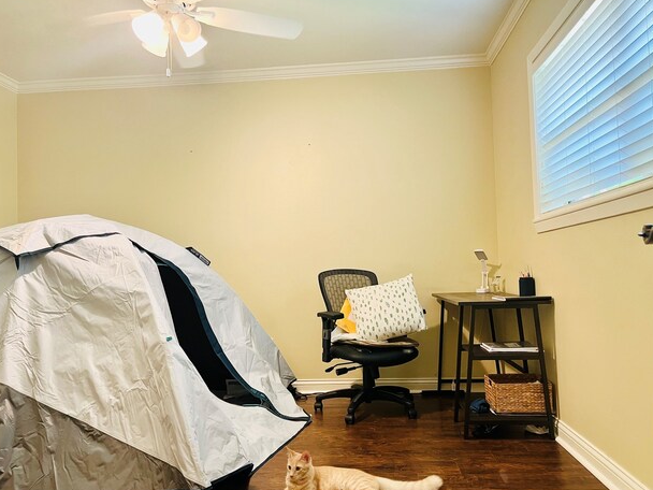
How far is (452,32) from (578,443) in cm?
257

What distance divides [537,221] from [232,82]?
2.48m

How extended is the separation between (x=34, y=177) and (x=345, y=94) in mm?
2652

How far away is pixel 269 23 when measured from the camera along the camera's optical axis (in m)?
2.28

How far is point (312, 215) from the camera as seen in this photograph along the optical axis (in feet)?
11.0

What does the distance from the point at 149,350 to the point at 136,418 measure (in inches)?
10.3

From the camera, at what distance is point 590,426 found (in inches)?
77.3

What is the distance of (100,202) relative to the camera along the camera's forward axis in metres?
3.50

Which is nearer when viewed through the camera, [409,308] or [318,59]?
[409,308]

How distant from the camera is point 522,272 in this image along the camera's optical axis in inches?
106

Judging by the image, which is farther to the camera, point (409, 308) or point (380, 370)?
point (380, 370)

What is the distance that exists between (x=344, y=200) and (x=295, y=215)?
0.40m

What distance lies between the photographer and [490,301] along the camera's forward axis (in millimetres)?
2343

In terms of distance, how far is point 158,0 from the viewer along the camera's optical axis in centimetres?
220

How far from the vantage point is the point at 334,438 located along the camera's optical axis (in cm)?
235

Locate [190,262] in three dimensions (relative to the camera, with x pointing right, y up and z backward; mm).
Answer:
(-822, -107, -2593)

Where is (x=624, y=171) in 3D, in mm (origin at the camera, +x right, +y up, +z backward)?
(1179, 291, -1720)

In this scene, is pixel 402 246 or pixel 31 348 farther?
pixel 402 246

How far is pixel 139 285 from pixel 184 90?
2.19m

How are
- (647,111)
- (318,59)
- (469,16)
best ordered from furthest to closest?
1. (318,59)
2. (469,16)
3. (647,111)

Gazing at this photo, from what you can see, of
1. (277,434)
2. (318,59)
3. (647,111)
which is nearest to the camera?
(647,111)

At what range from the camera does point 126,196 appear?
3485 millimetres

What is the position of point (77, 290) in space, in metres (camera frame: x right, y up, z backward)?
(-1.09, -0.20, -1.86)
